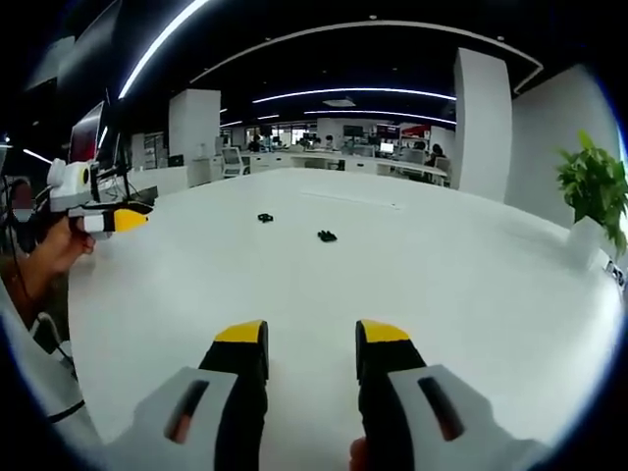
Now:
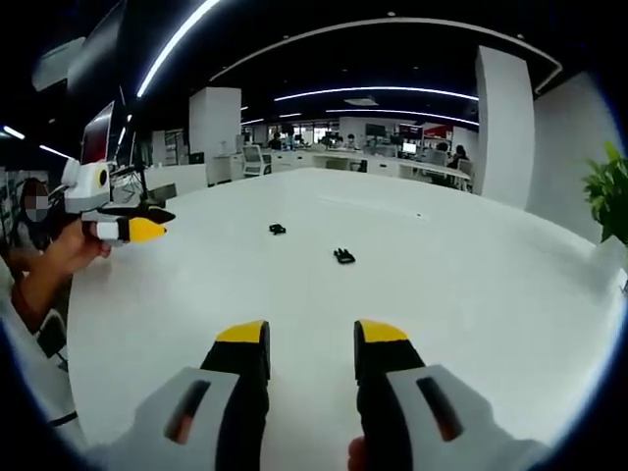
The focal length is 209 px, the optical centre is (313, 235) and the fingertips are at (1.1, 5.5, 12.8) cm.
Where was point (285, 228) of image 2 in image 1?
[272, 216]
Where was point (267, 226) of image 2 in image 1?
[255, 215]
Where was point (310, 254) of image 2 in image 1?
[298, 245]
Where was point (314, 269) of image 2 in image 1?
[302, 261]
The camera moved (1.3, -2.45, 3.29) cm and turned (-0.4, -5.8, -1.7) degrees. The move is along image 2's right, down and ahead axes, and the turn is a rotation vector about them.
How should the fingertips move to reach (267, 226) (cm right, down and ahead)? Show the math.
Match in image 1: (255, 215)
Lens distortion: too large to triangulate
Depth by eye ≈ 36.0 cm
Right of the camera ≈ -8.1 cm
Down from the camera ≈ -1.6 cm
Offset = (right, down, depth) − fingertips = (-8.1, -1.6, 36.0) − (1.1, 5.5, 12.8) = (-9.2, -7.1, 23.2) cm
Between the fingers? no
